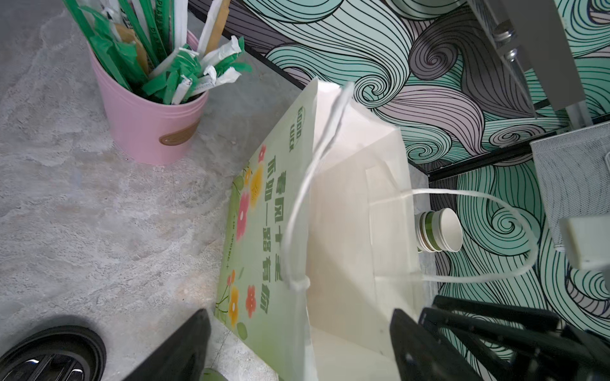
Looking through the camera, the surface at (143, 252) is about 29 centimeters away.
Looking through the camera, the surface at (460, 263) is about 72 centimeters away.
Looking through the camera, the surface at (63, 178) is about 27 centimeters away.
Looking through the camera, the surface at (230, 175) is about 39 centimeters away.
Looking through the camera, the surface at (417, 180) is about 78 centimeters away.
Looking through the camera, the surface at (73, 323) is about 25 centimeters away.
